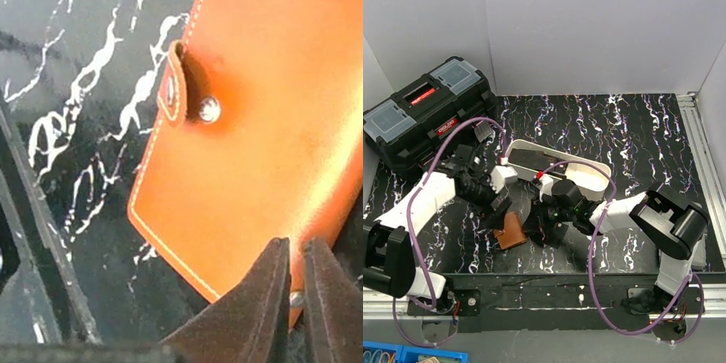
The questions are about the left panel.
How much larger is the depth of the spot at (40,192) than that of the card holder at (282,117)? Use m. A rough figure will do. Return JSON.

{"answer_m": 0.14}

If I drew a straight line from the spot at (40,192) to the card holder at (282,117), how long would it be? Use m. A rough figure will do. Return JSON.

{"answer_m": 0.17}

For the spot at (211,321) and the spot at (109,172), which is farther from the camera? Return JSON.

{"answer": "spot at (109,172)"}

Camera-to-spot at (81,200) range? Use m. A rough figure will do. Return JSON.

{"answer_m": 0.27}

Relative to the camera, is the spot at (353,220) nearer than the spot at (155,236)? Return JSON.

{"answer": true}

